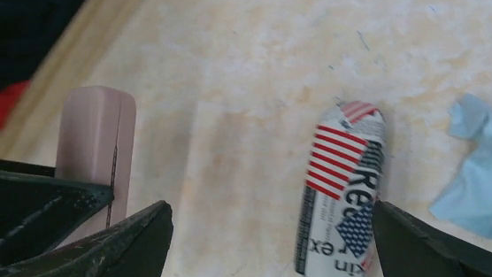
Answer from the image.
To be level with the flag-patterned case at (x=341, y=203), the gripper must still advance six centimetres.
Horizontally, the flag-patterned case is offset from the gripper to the right.
